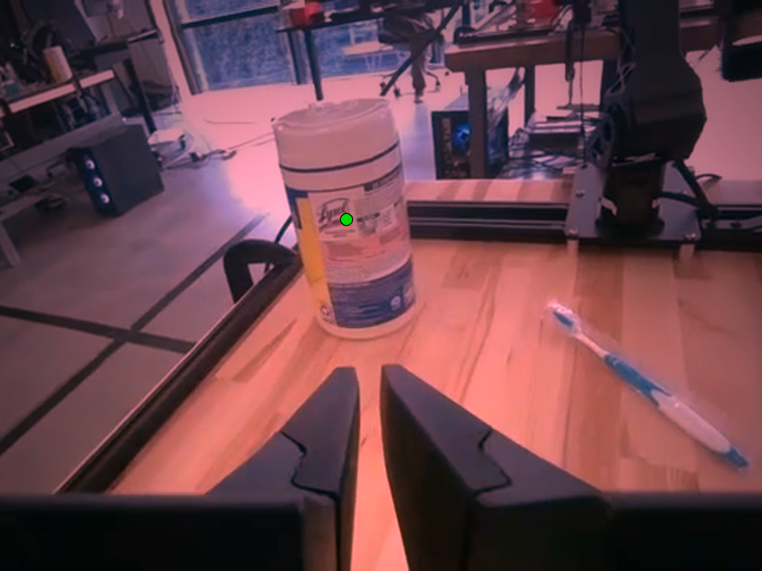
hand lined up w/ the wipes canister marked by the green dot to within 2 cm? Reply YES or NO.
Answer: NO.
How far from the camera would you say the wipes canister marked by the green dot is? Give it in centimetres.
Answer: 44 cm.
